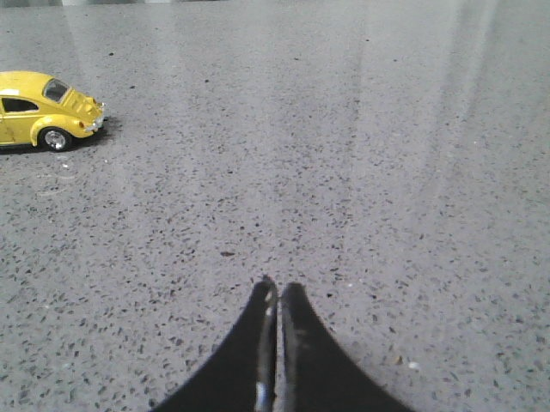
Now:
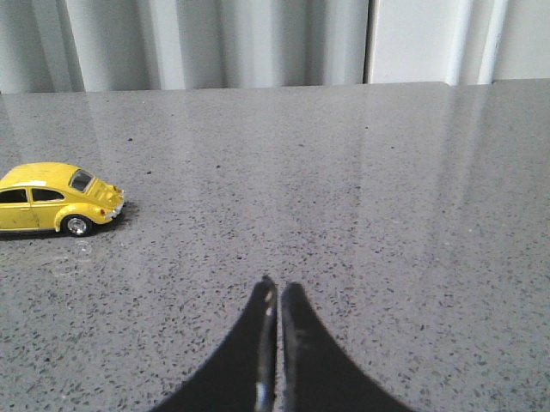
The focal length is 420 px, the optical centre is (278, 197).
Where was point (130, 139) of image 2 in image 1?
[111, 53]
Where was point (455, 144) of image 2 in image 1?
[461, 57]
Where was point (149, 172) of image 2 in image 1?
[132, 86]
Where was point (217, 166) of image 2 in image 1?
[206, 81]
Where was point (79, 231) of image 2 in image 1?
[58, 145]
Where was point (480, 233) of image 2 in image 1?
[486, 145]
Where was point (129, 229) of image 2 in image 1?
[112, 144]
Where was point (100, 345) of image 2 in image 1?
[84, 257]
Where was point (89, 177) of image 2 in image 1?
[65, 87]
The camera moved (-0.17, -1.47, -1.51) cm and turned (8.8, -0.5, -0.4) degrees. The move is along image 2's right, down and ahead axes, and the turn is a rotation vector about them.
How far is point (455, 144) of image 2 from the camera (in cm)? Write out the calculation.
Same point in image 1: (461, 57)
Lens distortion: small
Without the rotation = (461, 57) rotated by (-8.8, 0.5, 0.4) degrees = (459, 127)
Parallax in y = 127 - 144 = -17 px
Pixels from centre = 127 - 197 = -70 px
Depth = (focal length · move down - pixels from centre · move ahead) / parallax = (420 · (-1.47) - (-70) · (-1.51)) / (-17) = (-617.4 - 105.7) / (-17) = -723.1 / (-17) = 42.5 cm
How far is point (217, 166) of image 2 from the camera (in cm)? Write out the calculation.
Same point in image 1: (206, 81)
Lens distortion: small
Without the rotation = (206, 81) rotated by (-8.8, 0.5, 0.4) degrees = (212, 148)
Parallax in y = 148 - 166 = -18 px
Pixels from centre = 148 - 197 = -49 px
Depth = (focal length · move down - pixels from centre · move ahead) / parallax = (420 · (-1.47) - (-49) · (-1.51)) / (-18) = (-617.4 - 73.99) / (-18) = -691.39 / (-18) = 38.4 cm
